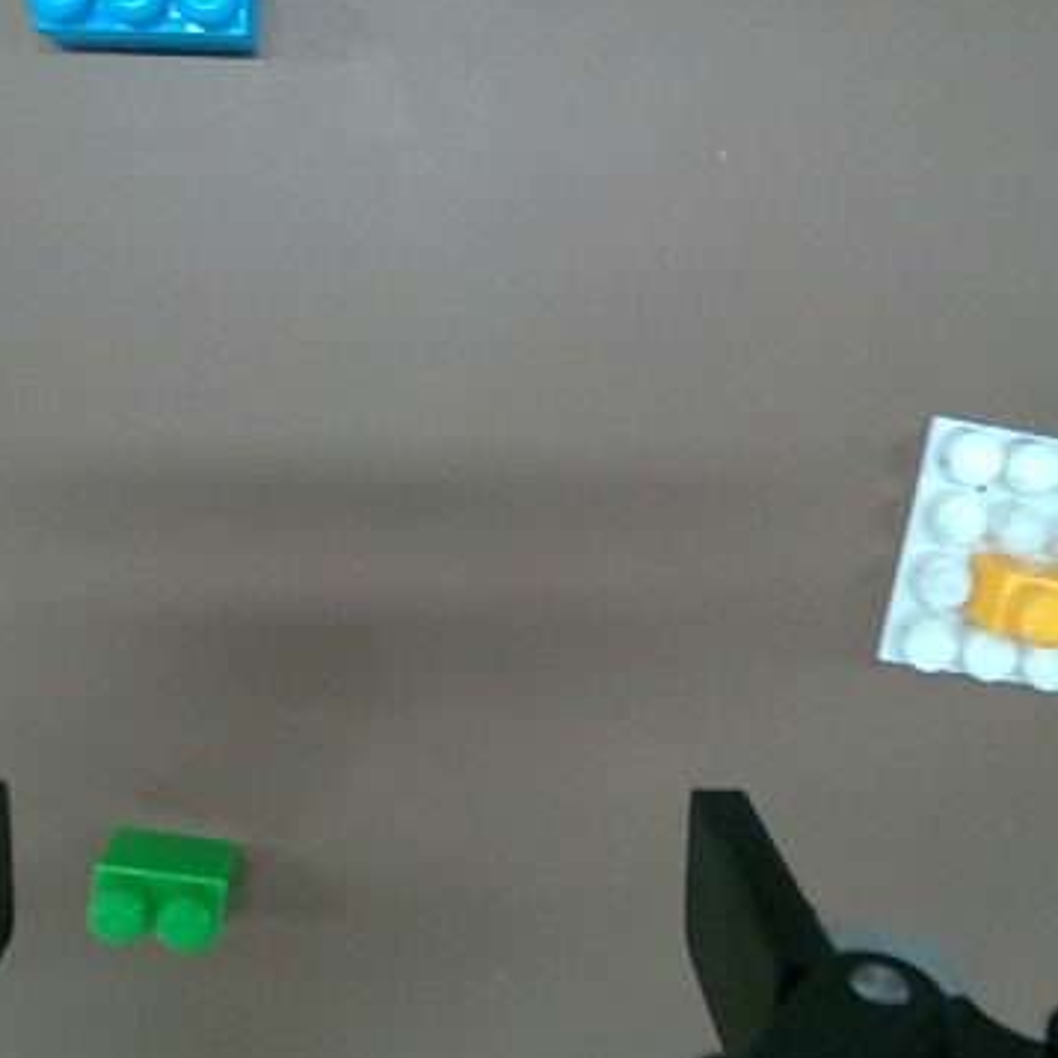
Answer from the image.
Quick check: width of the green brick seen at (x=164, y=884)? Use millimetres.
It's about 66 millimetres across.

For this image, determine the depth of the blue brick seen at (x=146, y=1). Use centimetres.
Roughly 49.1 centimetres.

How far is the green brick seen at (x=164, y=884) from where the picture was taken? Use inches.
It's roughly 21.4 inches from the lens.

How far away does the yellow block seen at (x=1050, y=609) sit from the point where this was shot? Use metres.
Looks like 0.535 metres.

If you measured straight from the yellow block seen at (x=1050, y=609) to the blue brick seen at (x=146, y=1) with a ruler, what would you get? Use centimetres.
Best guess: 49.5 centimetres.

